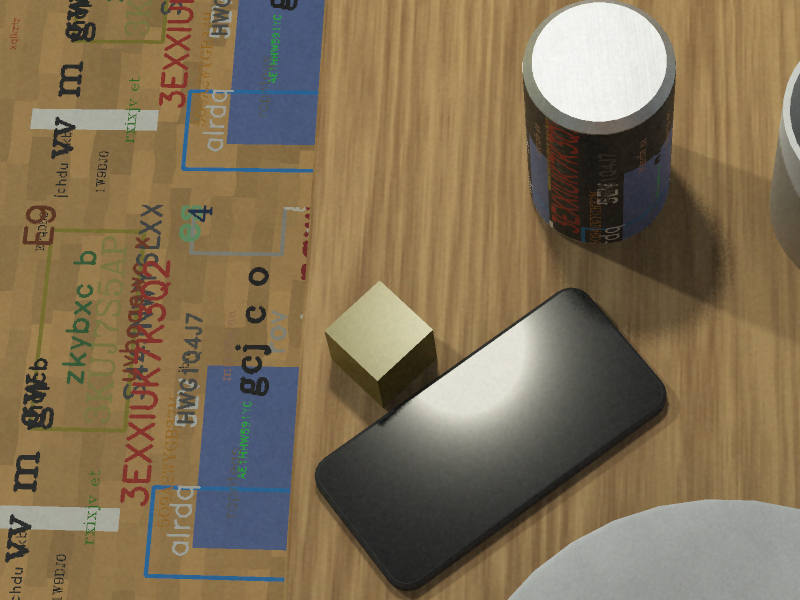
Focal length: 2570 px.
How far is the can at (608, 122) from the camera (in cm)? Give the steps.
True span ≈ 6.4 cm
Edges: (525, 122), (672, 122)
Span in pixels = 672 - 525 = 147 px
Depth = focal length * true span / span in pixels = 2570 * 6.4 / 147 = 111.9 cm
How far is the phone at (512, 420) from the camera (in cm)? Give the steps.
True span ≈ 15.4 cm
Edges: (354, 536), (625, 338)
Span in pixels = sqrt((625 - 354)^2 + (536 - 338)^2) = 336 px
Depth = focal length * true span / span in pixels = 2570 * 15.4 / 336 = 117.8 cm
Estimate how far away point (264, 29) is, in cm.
198.9
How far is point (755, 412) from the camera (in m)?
1.164
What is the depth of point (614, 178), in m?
1.134
